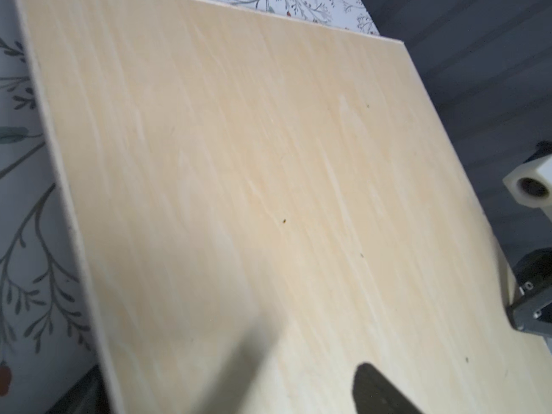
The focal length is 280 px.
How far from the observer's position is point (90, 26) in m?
0.106

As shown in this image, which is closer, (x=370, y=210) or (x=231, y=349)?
(x=231, y=349)

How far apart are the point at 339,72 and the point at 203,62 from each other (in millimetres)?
115

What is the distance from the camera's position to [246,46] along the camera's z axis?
16.1cm

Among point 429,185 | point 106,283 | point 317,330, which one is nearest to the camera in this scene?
point 106,283

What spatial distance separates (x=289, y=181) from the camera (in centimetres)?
14.8

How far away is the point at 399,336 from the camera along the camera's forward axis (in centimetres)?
16.0

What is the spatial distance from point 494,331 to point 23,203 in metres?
0.298

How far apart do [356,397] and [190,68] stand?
14.2cm

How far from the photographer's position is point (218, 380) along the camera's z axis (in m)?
0.093

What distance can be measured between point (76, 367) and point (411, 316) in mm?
171

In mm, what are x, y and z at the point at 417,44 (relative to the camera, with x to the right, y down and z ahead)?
(215, -239, 501)

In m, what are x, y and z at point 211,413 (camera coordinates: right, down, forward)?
(-0.021, 0.062, 0.088)

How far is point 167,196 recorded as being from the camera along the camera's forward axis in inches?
4.07

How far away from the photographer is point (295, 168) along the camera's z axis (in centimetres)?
15.5

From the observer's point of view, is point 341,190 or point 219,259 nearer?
point 219,259

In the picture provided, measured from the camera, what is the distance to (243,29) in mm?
164

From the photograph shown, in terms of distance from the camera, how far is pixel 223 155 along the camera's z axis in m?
0.127

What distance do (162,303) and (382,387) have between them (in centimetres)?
7.0

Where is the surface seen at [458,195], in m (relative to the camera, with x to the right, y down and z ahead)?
(0.151, -0.008, 0.272)

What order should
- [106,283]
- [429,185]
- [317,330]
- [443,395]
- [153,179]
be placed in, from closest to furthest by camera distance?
[106,283] → [153,179] → [317,330] → [443,395] → [429,185]

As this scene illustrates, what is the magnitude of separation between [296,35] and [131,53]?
0.119 meters

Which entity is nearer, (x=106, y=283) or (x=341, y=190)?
(x=106, y=283)
